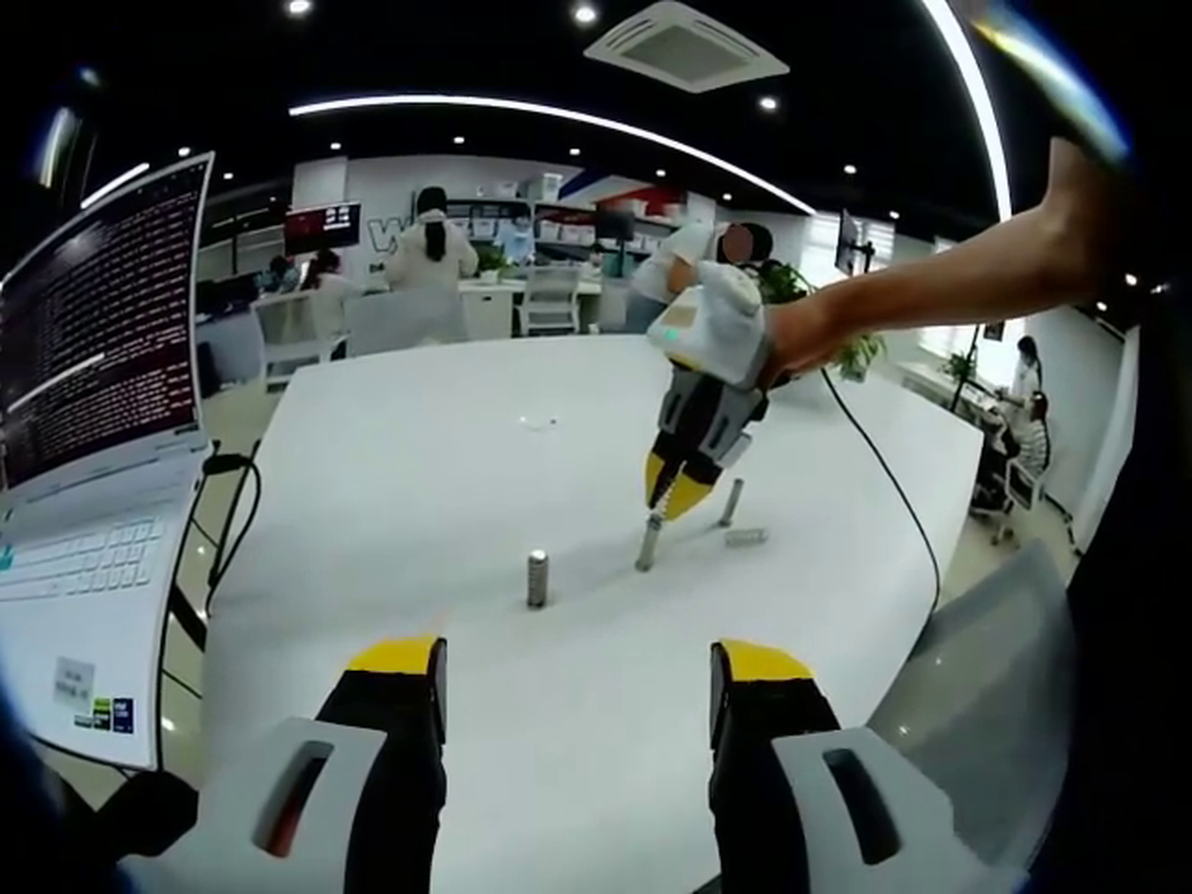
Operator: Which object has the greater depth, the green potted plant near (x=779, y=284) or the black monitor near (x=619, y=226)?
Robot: The black monitor, it's more distant.
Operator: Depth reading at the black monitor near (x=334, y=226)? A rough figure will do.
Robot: That's 223 cm.
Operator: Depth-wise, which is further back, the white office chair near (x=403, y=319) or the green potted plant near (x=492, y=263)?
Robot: Farther: the green potted plant
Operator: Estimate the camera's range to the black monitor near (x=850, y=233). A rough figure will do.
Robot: 157 cm or so.
